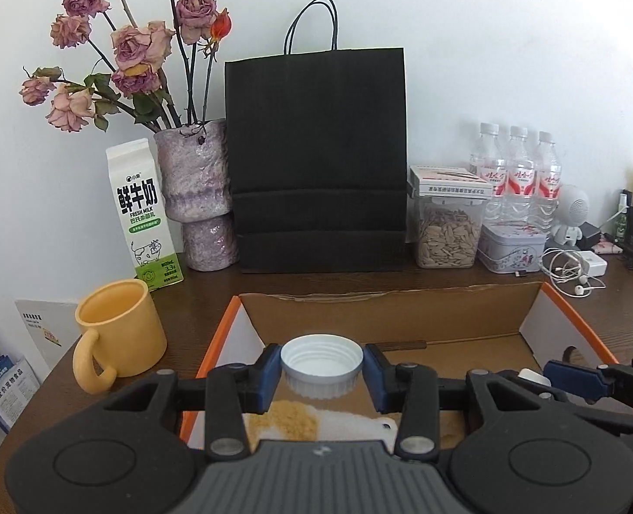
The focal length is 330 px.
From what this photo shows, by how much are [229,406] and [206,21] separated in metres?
0.41

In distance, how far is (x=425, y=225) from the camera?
0.46m

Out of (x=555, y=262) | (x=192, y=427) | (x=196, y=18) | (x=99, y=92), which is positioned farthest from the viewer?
(x=555, y=262)

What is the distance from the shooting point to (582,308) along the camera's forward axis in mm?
346

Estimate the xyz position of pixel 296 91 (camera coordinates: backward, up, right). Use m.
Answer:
(-0.406, 0.227, -0.028)

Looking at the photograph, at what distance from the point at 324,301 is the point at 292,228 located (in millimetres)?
195

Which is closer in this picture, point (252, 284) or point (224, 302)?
point (224, 302)

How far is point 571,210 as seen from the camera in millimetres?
468

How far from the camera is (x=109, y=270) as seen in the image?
0.68 m

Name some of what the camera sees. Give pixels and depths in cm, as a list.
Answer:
- seed jar (449, 234): 45.4 cm
- black paper bag (316, 160): 43.8 cm
- white ribbed jar lid (322, 364): 12.5 cm
- yellow mug (116, 329): 27.6 cm
- tin (512, 247): 43.5 cm
- milk carton (145, 216): 43.3 cm

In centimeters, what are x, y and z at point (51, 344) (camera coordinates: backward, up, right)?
(-82.7, -29.0, -93.0)

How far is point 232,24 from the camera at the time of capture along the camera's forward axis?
446 millimetres

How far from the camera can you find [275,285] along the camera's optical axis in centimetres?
47.3

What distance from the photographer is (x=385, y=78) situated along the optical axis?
377mm

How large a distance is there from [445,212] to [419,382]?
15.86 inches

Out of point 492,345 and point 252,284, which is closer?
point 492,345

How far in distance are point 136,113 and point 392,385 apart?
50.3cm

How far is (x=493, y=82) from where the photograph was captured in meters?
0.45
